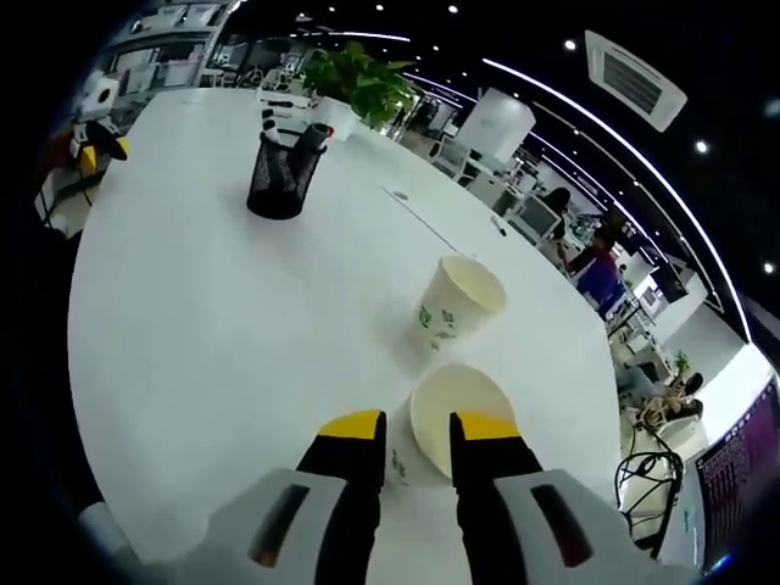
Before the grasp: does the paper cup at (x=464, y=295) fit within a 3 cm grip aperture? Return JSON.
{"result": false}
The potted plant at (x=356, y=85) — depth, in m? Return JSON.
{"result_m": 0.511}
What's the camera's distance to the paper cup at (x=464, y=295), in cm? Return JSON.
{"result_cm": 19.7}
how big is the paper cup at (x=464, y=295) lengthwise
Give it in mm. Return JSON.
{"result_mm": 92}
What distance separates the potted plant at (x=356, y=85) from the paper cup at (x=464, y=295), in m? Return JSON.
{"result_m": 0.683}
